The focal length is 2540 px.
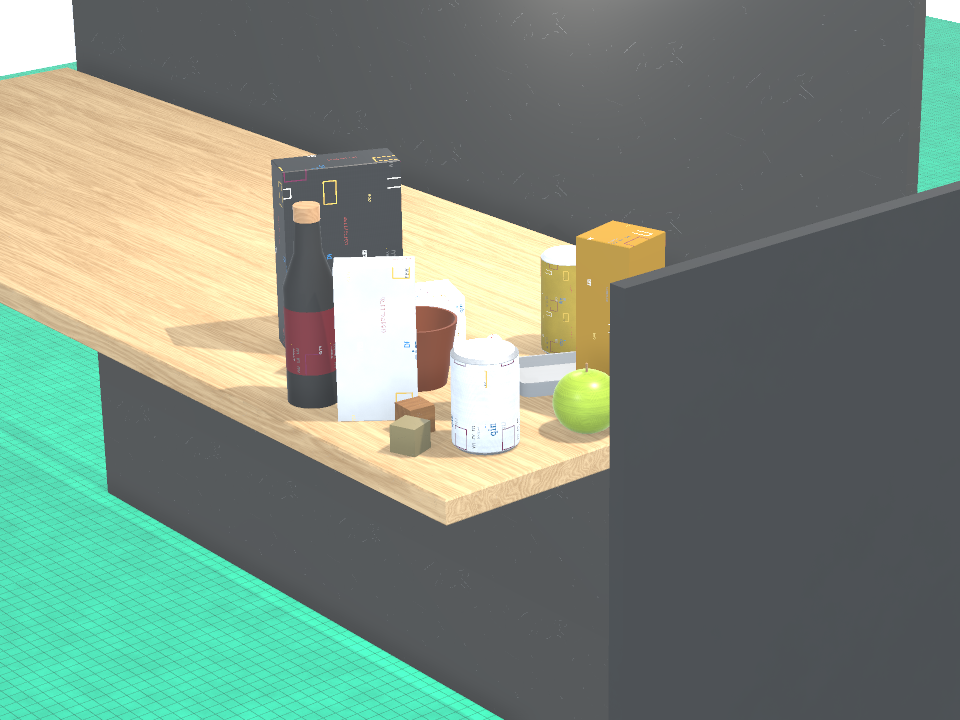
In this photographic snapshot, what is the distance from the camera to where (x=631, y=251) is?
2.746 meters

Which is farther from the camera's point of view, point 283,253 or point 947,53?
point 947,53

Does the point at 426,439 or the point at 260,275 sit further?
the point at 260,275

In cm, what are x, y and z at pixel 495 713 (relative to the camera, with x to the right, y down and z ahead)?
(2.4, 53.7, 385.5)

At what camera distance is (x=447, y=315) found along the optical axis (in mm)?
2934

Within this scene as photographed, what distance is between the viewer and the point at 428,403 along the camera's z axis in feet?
9.145

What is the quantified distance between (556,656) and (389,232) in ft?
3.052

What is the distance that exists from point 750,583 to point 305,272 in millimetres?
632

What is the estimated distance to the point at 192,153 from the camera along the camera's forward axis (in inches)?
151.39

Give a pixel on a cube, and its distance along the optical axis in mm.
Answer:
(410, 436), 2721 mm

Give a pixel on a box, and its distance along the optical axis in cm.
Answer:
(374, 335), 279.0 cm

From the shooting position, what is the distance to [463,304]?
2.972m

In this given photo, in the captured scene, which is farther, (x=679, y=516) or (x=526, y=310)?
(x=526, y=310)

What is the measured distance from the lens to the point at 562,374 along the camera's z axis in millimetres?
2944

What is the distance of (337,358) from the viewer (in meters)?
2.799

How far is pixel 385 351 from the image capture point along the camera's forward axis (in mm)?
2797

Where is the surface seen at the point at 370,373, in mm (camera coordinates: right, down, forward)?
(-121, 15, 2806)

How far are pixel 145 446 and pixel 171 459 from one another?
8.5 centimetres

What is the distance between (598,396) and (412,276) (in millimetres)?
241
